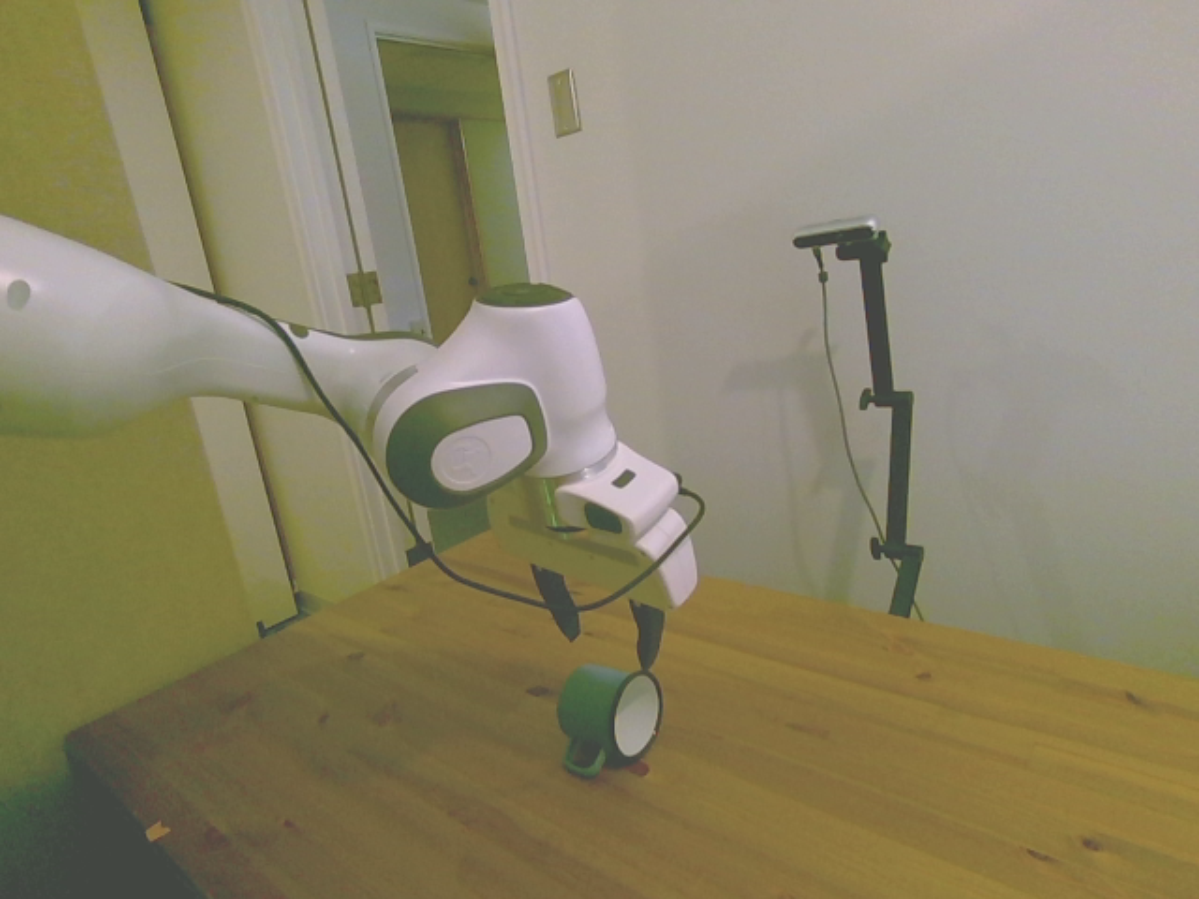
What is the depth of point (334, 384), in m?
0.552
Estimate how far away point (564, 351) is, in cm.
50.7
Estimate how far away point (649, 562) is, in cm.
56.1
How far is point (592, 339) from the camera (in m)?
0.529
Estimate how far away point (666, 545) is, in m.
0.551
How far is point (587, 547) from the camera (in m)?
0.603
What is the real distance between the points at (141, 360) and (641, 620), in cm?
40.8
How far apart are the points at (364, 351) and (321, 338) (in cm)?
3.2
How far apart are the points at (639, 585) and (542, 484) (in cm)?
11.5
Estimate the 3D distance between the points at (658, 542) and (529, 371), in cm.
15.9
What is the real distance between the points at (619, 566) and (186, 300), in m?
0.352
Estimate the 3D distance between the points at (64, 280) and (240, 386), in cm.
15.9
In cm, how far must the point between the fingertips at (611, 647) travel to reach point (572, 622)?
4.4
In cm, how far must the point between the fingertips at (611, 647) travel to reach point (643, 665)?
4.6
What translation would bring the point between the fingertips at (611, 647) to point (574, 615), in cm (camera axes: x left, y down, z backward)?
3.5, -2.7, -1.3
